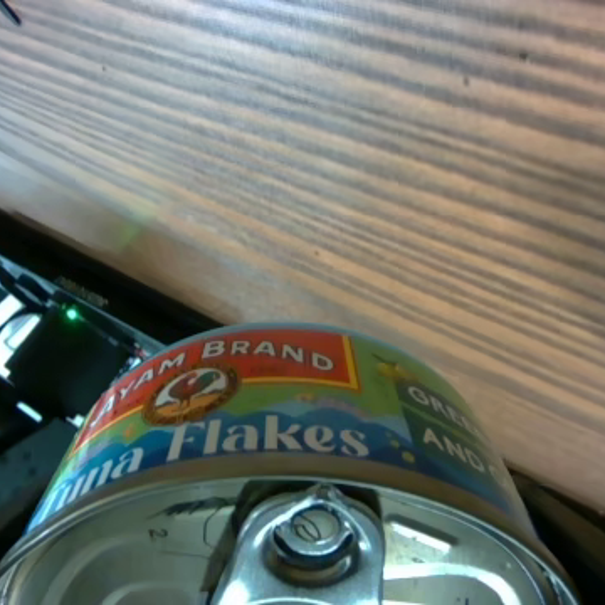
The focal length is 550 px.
<question>How do I reposition the tool tip sideways and up or down so it's aimed at the can?</question>
<answer>0.0 inches left and 1.1 inches up, then it's aligned.</answer>
<question>From where this photo was taken, how far away is the can?</question>
<answer>Maybe 2.4 inches.</answer>
